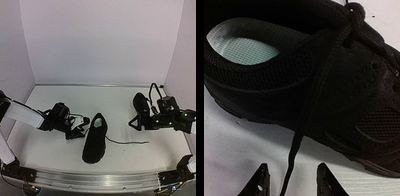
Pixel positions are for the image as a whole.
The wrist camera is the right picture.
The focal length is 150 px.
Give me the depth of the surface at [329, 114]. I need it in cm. approx. 6.4cm
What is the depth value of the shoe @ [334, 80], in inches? approx. 2.3in
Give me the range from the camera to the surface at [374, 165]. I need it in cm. approx. 9.3cm
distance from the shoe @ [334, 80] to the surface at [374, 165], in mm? approx. 76mm
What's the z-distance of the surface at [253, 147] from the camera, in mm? approx. 136mm
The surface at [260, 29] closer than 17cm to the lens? yes
